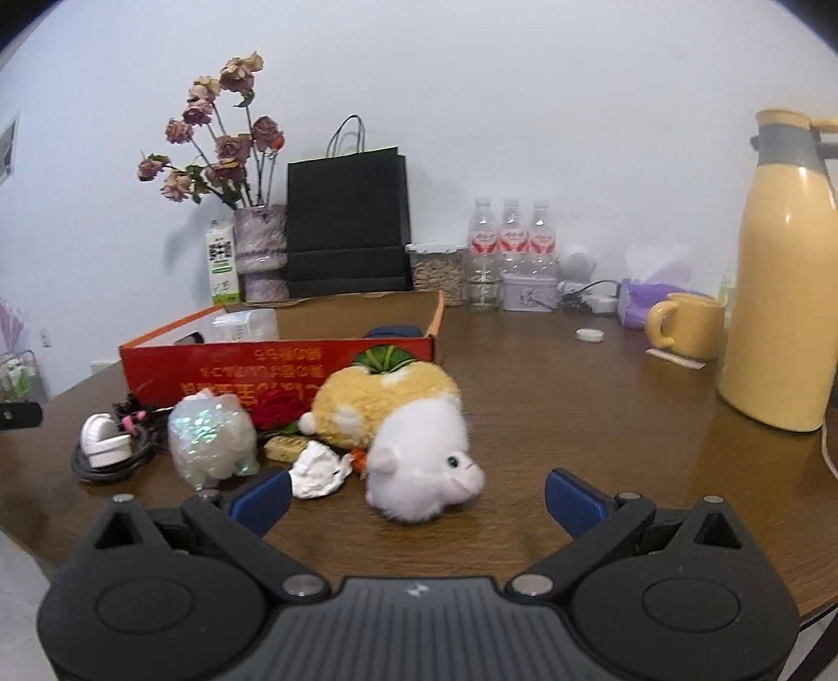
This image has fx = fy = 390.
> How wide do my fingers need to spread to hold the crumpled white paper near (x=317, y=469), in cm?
3.2 centimeters
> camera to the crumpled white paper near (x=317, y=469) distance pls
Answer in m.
0.229 meters
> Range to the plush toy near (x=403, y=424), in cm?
22.0 centimeters
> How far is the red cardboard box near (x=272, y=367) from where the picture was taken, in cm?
31.3 centimeters
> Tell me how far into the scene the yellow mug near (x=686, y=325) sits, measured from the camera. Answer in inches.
17.5 inches
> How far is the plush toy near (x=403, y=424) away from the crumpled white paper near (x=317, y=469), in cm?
6.2 centimeters
